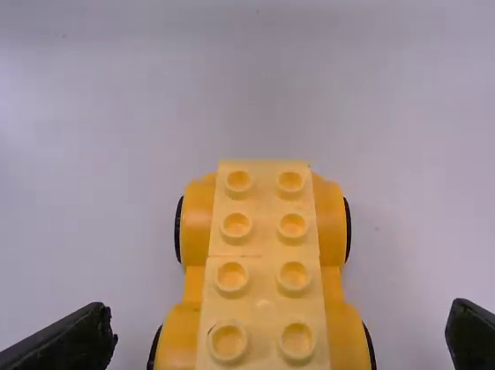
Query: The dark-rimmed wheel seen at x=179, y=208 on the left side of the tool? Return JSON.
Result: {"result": true}
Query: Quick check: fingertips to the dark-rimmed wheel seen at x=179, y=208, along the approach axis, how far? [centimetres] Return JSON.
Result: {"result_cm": 3.6}
